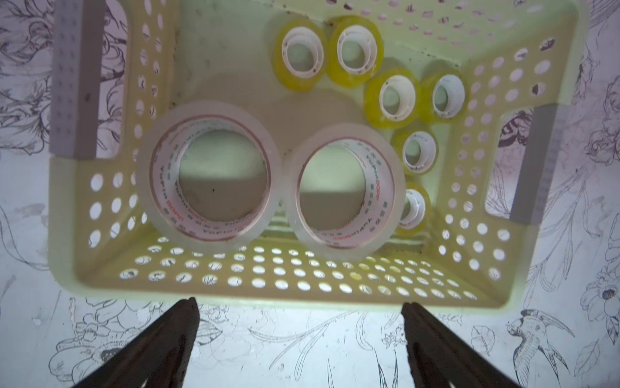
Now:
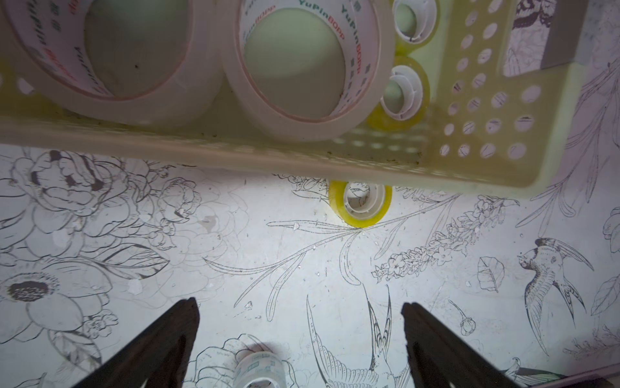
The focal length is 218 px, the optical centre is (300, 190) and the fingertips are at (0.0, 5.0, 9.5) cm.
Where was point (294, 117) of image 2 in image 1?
[335, 246]
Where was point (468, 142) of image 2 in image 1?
[459, 250]
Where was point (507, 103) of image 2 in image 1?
[487, 234]
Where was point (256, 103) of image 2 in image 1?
[308, 238]
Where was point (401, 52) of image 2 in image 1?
[409, 179]
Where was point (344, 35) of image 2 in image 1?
[366, 167]
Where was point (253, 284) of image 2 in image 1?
[286, 350]
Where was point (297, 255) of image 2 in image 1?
[322, 325]
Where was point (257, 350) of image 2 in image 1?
out of view
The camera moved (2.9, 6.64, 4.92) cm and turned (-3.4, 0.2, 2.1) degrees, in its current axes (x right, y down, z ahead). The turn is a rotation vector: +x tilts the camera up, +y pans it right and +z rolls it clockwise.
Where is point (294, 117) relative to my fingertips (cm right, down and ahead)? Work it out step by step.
Match in image 1: (335, 246)
Lens distortion: small
With the camera's turn undone = (335, 246) rotated by (3.4, -0.2, -2.1) degrees = (336, 231)
Disparity in y = 231 - 117 = 114 px
Pixels from centre = 231 - 190 = 41 px
Depth = (focal length * move down - pixels from centre * move ahead) / disparity = (218 * 6.64 - 41 * 4.92) / 114 = (1447.52 - 201.72) / 114 = 1245.8 / 114 = 10.9 cm
Right of the camera ~ -0.3 cm
Down from the camera ~ -3.4 cm
From the fingertips = (right, down, depth) - fingertips = (-0.3, -3.4, 10.9) - (0.0, 5.0, 9.5) = (-0.3, -8.4, 1.4) cm
Between the fingers? no
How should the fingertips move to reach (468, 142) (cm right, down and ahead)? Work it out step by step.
Match in image 1: (459, 250)
Lens distortion: small
With the camera's turn undone = (459, 250) rotated by (3.4, -0.2, -2.1) degrees = (458, 230)
Disparity in y = 230 - 142 = 88 px
Pixels from centre = 230 - 190 = 40 px
Depth = (focal length * move down - pixels from centre * move ahead) / disparity = (218 * 6.64 - 40 * 4.92) / 88 = (1447.52 - 196.8) / 88 = 1250.72 / 88 = 14.2 cm
Right of the camera ~ 11.0 cm
Down from the camera ~ -2.9 cm
From the fingertips = (right, down, depth) - fingertips = (11.0, -2.9, 14.2) - (0.0, 5.0, 9.5) = (11.0, -7.9, 4.7) cm
Between the fingers? no
